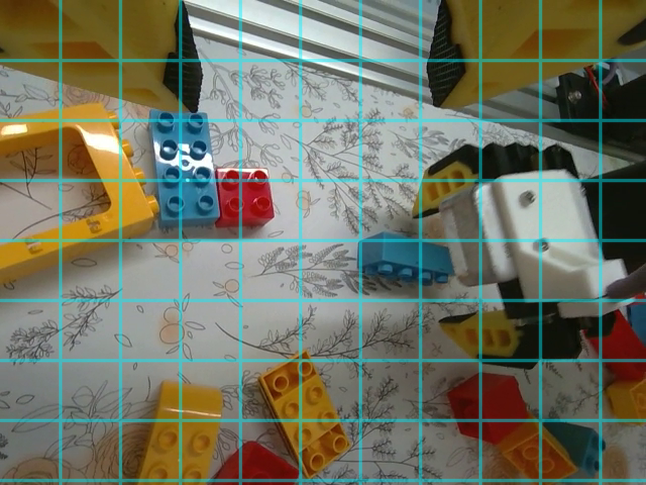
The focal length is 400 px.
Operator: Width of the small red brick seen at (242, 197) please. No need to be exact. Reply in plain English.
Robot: Width-wise, the small red brick seen at (242, 197) comes in at 3 cm.
